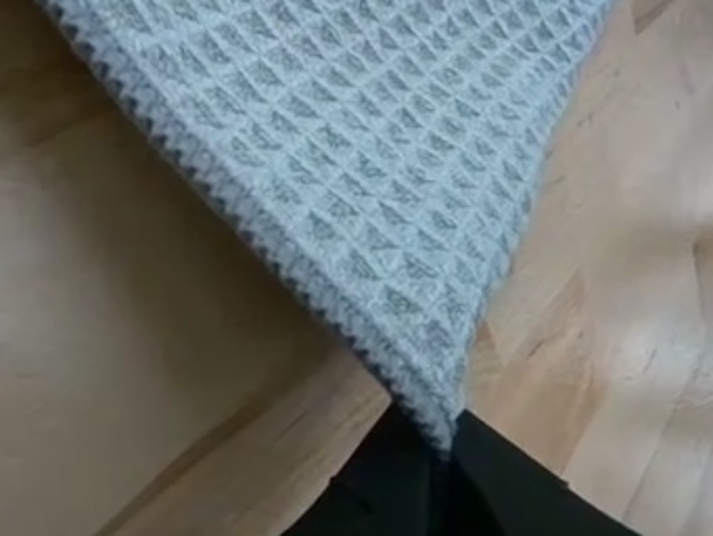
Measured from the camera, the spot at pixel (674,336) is 10.1 inches away.
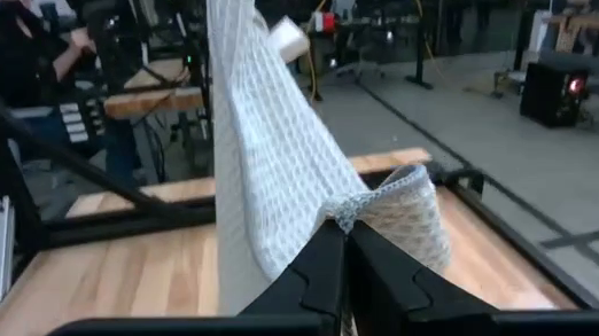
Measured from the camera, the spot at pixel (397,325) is 2.4 inches away.
